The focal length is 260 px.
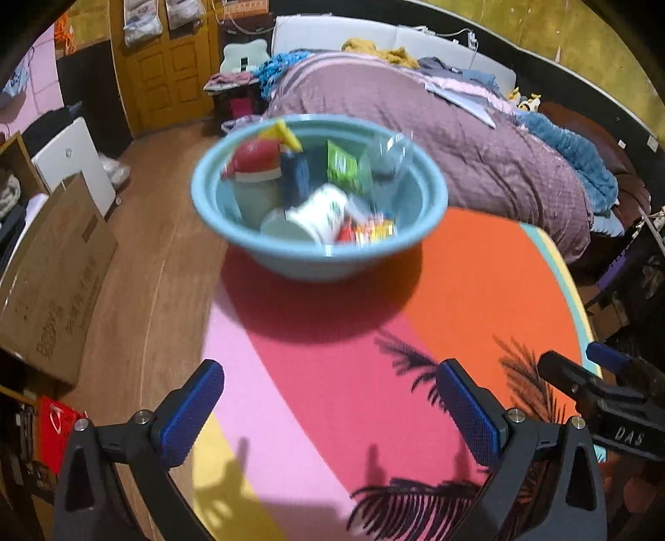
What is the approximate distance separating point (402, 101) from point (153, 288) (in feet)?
3.42

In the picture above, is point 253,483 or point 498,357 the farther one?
point 498,357

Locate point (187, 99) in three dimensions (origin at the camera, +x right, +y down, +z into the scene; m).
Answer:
(-1.178, -1.583, 1.458)

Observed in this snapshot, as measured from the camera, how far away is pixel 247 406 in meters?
0.21

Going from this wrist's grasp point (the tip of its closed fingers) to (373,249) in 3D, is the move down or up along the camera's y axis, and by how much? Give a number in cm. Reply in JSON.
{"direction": "up", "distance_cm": 6.3}

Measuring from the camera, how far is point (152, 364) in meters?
0.68

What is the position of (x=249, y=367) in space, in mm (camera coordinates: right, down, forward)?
(-74, 75, 225)

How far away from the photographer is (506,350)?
0.24 metres

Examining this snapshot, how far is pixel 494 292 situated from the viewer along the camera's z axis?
11.16 inches

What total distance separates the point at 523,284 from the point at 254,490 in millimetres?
421

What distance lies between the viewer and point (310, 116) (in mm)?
306

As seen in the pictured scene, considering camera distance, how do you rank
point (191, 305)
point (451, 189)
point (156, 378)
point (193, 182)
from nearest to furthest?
point (193, 182)
point (451, 189)
point (156, 378)
point (191, 305)

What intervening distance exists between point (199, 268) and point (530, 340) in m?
1.00

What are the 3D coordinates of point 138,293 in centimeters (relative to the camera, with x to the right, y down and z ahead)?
(-76.0, 2.3, 81.6)

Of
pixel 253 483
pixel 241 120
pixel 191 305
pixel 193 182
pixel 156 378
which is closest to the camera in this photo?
pixel 253 483

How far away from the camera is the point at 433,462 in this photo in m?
0.18

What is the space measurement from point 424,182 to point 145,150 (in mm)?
2240

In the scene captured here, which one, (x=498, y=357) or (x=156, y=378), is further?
(x=156, y=378)

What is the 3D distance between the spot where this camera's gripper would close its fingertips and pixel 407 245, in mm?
110

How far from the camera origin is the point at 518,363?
0.23m

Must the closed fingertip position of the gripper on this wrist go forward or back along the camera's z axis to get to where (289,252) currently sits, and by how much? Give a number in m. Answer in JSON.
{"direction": "forward", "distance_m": 0.043}

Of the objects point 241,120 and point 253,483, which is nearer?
point 253,483

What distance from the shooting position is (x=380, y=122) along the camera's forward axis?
0.47m

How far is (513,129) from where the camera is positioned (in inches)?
21.75

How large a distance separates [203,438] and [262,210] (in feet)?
0.76

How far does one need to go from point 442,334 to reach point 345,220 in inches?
6.34

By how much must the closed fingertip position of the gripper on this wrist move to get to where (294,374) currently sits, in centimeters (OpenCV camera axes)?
(-3.0, 4.5, 9.4)
